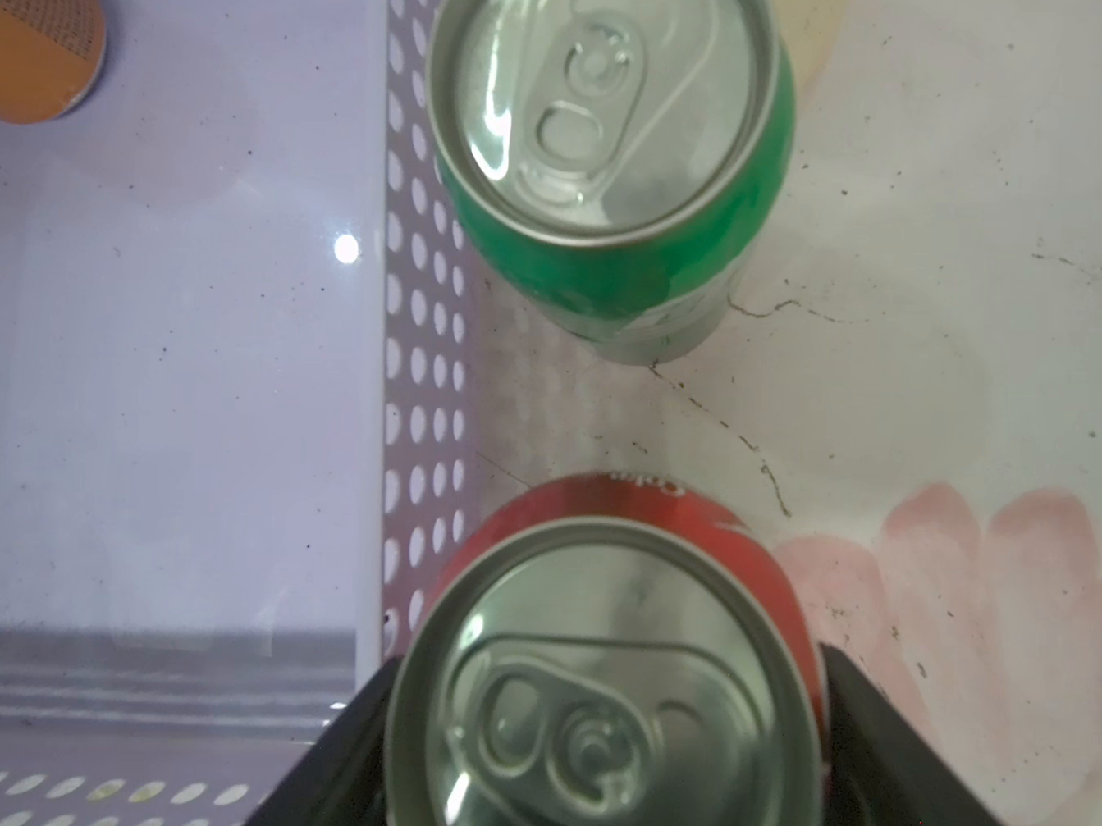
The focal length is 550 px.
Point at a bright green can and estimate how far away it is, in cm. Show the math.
Location: (608, 81)
Opposite edges: (431, 35), (780, 187)
Size in the image = √((780 − 431)² + (187 − 35)²) = 381 px
Actual size ≈ 6.1 cm
Depth = focal length × actual size / size in the image = 550 × 6.1 / 381 = 8.8 cm
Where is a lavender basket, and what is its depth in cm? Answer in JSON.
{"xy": [153, 474], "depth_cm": 21.1}
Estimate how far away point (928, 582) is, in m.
0.177
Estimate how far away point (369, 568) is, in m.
0.114
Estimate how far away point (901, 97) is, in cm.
19.4
